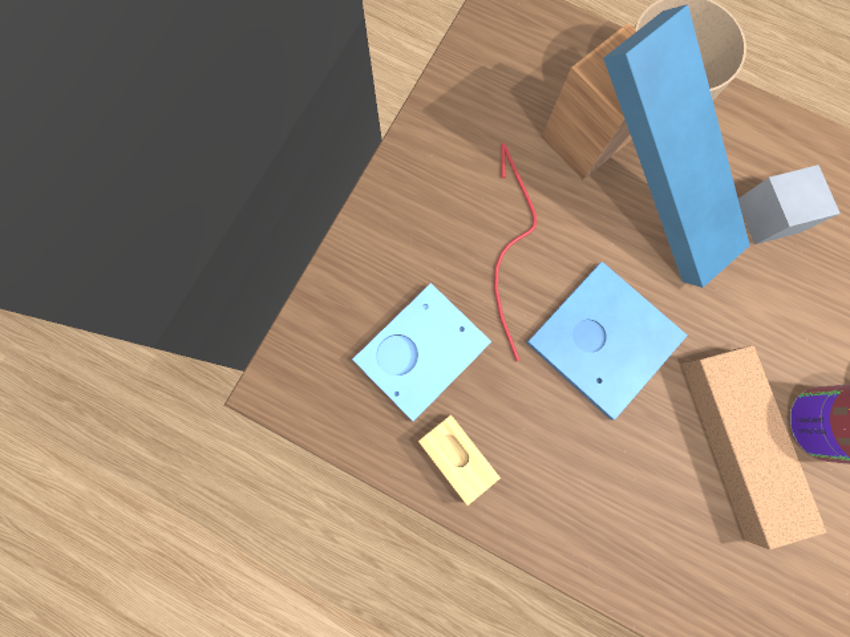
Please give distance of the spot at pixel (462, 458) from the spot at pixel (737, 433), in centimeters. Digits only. 25.7
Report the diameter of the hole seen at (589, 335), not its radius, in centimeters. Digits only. 3.4
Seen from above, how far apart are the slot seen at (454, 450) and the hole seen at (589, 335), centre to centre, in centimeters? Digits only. 17.8
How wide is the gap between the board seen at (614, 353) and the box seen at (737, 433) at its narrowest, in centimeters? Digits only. 1.6
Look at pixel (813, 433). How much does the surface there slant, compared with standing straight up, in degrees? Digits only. 0
